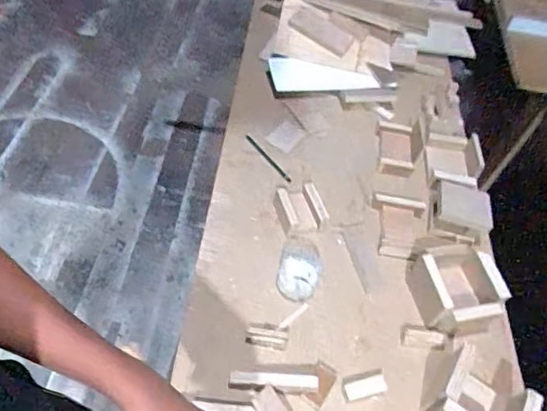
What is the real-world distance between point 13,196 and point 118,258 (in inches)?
18.17

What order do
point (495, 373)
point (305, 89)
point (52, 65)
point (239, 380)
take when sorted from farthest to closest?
point (52, 65), point (305, 89), point (495, 373), point (239, 380)

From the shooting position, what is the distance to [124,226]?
165.2 centimetres

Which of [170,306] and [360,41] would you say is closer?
[360,41]

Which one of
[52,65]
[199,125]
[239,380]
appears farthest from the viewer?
[52,65]

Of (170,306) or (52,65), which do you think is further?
(52,65)

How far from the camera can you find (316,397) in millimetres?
660

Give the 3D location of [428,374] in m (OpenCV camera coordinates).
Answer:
(0.229, 0.250, 0.696)

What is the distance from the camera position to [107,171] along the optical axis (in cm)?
175.9

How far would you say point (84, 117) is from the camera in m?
1.863

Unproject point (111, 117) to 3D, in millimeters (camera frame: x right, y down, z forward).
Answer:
(-738, -398, 2097)

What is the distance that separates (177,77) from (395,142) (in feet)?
4.430

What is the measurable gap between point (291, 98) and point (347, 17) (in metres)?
0.249

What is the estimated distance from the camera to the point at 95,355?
0.406m

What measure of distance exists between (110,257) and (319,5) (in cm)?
104.7

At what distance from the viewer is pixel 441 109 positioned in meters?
0.993

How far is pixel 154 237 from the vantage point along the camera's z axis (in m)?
1.646

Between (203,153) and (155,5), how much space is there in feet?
2.338

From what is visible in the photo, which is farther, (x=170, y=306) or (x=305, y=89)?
(x=170, y=306)

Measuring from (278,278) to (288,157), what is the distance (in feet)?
0.912

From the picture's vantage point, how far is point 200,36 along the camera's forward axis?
1964 mm

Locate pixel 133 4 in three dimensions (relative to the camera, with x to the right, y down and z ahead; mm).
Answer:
(-621, -893, 2049)

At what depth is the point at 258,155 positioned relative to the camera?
3.026ft
